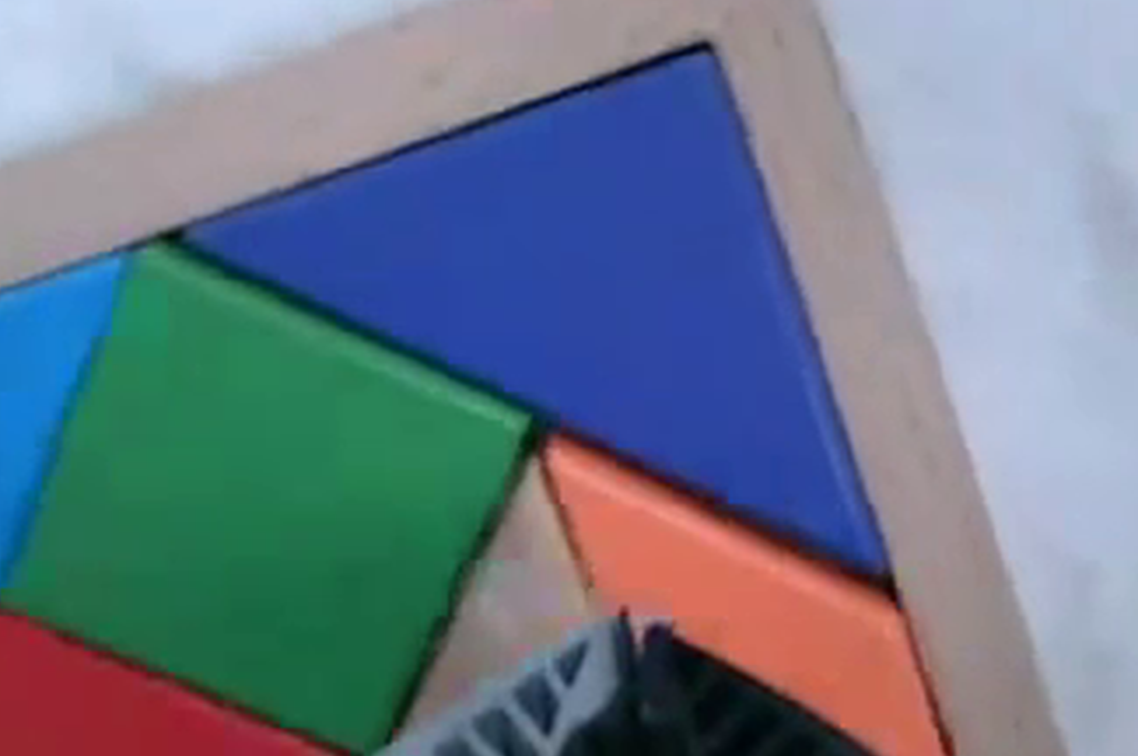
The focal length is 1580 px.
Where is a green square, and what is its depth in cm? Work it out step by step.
Position in the image: (274, 495)
Edges: (72, 418), (454, 584)
Size in pixels = sqrt((454 - 72)^2 + (584 - 418)^2) = 417 px
Real size: about 3.6 cm
Distance = focal length * real size / size in pixels = 1580 * 3.6 / 417 = 13.6 cm
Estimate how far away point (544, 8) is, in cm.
13.2
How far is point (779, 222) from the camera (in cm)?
13.7
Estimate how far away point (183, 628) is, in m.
0.142
